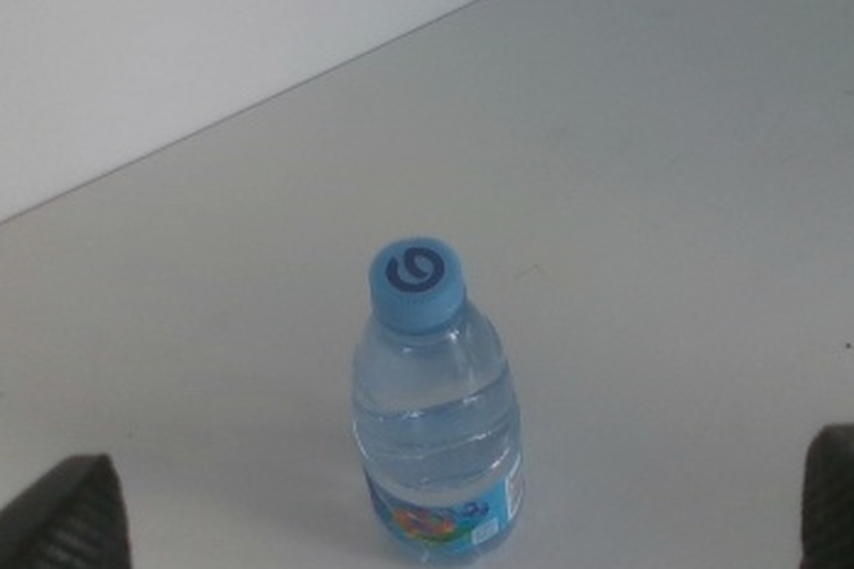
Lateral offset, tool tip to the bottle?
left: 0.2 in
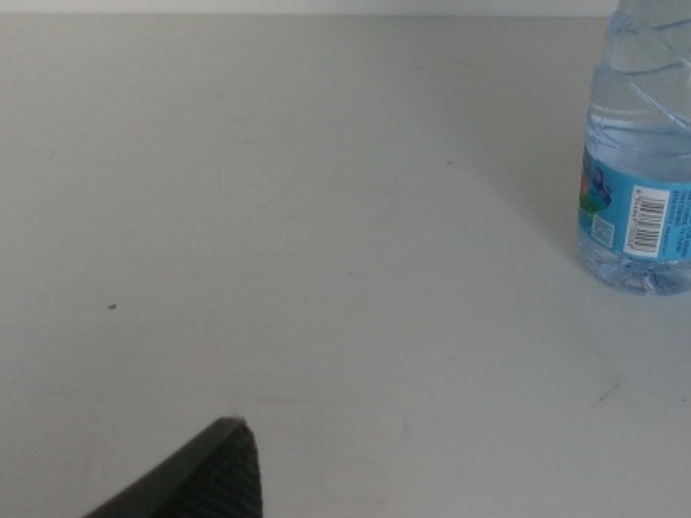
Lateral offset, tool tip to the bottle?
right: 3.0 in
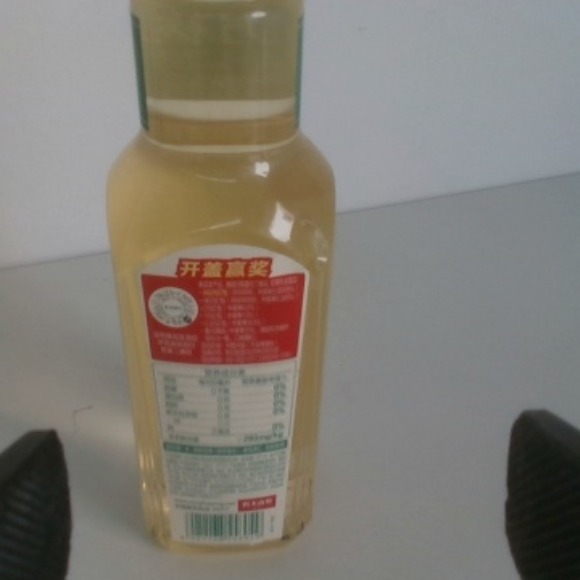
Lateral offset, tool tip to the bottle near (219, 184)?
left: 0.6 in
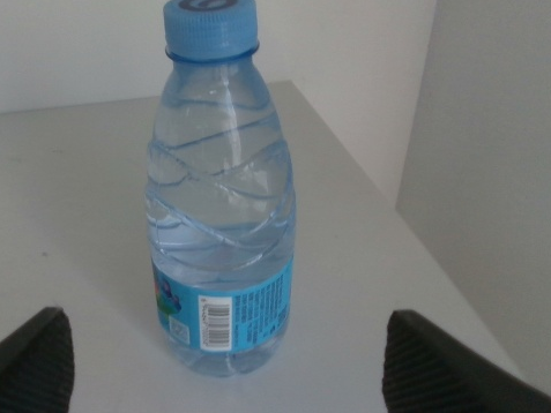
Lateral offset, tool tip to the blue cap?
left: 0.2 in
